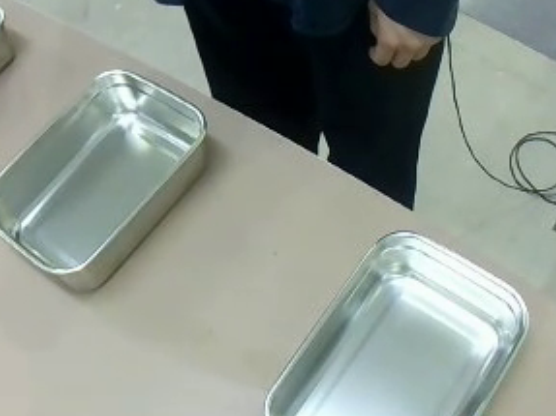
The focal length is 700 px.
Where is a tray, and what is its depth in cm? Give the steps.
Pixel: (88, 190)
Edges: (27, 257), (172, 93)
Size in the image = √((172 − 27)² + (257 − 93)²) = 219 px
True size ≈ 18.9 cm
Distance from the camera = focal length × true size ÷ size in the image = 700 × 18.9 ÷ 219 = 60.4 cm
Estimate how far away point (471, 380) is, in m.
0.51
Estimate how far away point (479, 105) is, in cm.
165.4
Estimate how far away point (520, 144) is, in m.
1.59
